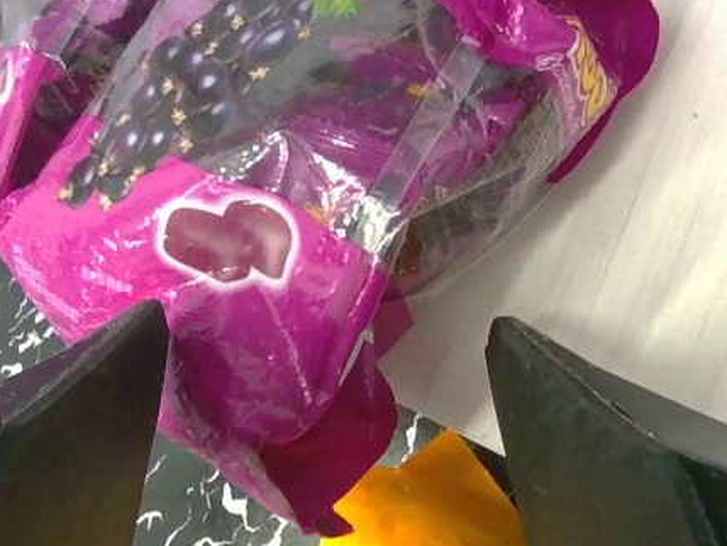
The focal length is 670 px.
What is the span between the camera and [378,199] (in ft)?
0.403

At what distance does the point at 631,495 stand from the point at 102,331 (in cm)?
9.3

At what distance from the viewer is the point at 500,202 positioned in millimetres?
150

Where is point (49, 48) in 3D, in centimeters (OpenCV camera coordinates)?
(-10.1, -7.2, 20.4)

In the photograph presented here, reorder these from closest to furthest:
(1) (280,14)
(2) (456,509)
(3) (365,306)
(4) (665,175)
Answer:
(3) (365,306), (1) (280,14), (4) (665,175), (2) (456,509)

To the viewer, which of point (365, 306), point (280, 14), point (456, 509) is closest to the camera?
point (365, 306)

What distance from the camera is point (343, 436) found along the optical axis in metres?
0.145

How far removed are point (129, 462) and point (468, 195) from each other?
0.084 m

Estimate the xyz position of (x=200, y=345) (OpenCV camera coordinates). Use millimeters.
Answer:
(-35, 15, 140)

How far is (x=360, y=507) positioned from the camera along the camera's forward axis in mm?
192

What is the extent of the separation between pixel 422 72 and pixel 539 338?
55mm

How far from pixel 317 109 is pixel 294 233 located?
25 mm

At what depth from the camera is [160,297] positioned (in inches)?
5.92

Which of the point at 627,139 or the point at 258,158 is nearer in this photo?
the point at 258,158

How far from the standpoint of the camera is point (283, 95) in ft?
0.448

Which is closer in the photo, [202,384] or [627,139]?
[202,384]

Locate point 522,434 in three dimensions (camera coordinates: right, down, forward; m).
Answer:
(0.029, 0.030, 0.126)

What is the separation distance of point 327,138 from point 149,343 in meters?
0.055

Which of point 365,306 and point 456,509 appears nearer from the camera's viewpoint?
point 365,306

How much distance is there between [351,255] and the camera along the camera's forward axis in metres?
0.123

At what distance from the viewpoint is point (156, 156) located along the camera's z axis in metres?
0.149

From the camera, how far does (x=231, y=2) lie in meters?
0.161
